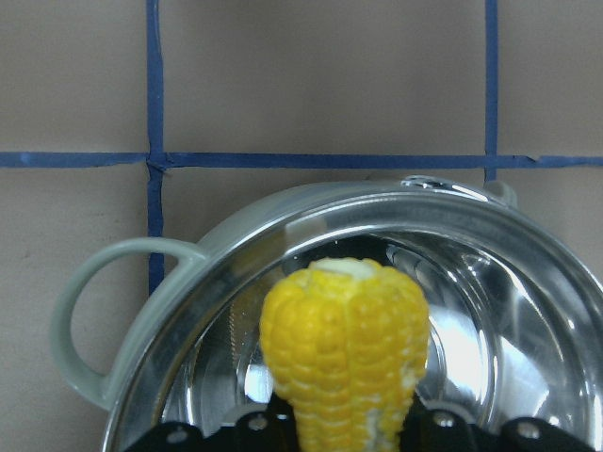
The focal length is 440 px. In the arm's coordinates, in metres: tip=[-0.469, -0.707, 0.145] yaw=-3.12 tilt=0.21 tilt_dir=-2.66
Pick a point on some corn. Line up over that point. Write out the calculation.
Corn: pixel (344, 324)
Spot straight below the gripper: (337, 384)
Error right in the image ≈ -0.010 m
Error up in the image ≈ 0.033 m
Image right, in the arm's axes = (cos(yaw), sin(yaw)) = (cos(-3.12), sin(-3.12)) = (-1.000, -0.022)
Image up, in the arm's axes = (-sin(yaw), cos(yaw)) = (0.022, -1.000)
Move = error right * image right + error up * image up = -0.010 * (-1.000, -0.022) + 0.033 * (0.022, -1.000) = (0.011, -0.033) m
Goal = tip + move = (-0.469, -0.707) + (0.011, -0.033) = (-0.458, -0.740) m
Distance to move = sqrt(0.011^2 + (-0.033)^2) = 0.035 m
Lined up already (within 0.02 m)? 0.035 >= 0.02, so no
